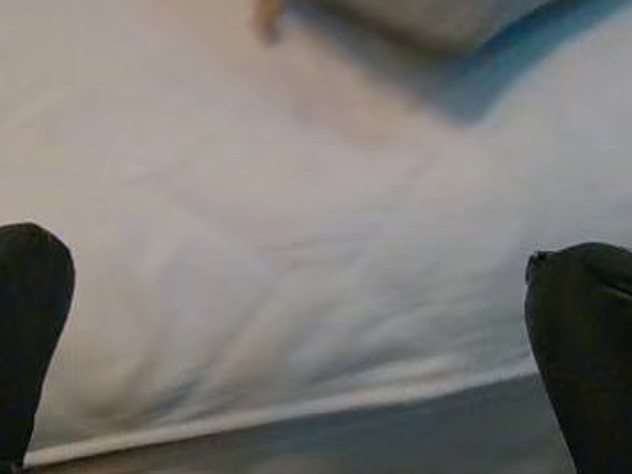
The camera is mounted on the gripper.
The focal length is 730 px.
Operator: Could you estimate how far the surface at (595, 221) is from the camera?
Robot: Depth: 39.1 cm.
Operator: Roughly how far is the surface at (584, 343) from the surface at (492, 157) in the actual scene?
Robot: Looks like 33.5 cm.
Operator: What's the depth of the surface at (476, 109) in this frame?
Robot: I'd estimate 43.9 cm.
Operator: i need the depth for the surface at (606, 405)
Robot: The surface at (606, 405) sits about 8.4 cm away.
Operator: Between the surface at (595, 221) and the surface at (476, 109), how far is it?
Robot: Somewhere around 9.6 cm.
